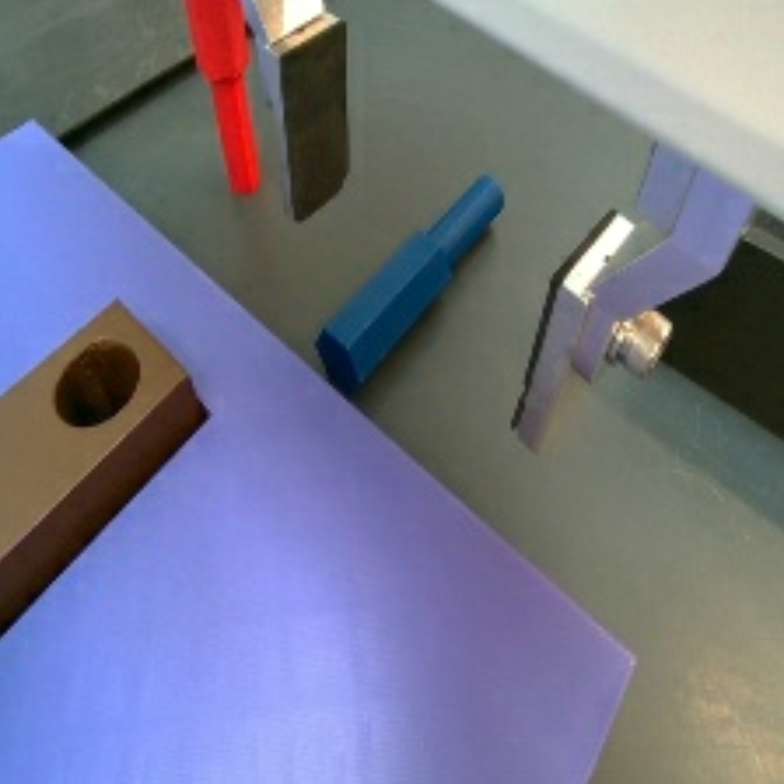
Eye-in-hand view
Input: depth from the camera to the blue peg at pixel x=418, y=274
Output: 0.208 metres
